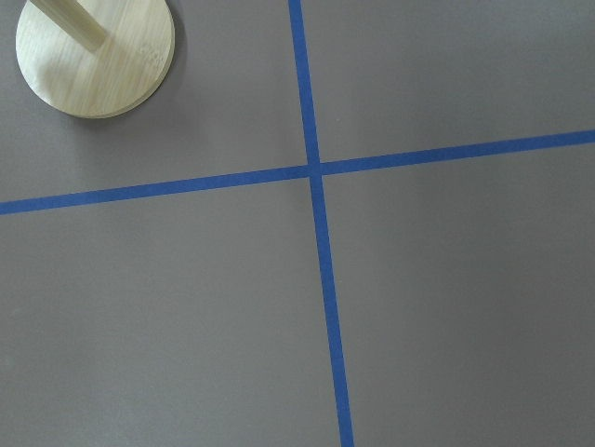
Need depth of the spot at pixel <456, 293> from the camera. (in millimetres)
Around 336 millimetres.
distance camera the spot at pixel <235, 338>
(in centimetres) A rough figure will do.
I'd estimate 34 centimetres.
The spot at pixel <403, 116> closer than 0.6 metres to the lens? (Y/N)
Y.
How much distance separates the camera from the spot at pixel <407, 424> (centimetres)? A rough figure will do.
About 33 centimetres.
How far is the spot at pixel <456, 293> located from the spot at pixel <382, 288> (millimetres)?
Straight line: 57 millimetres.
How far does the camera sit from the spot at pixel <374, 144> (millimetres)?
I'd estimate 343 millimetres.
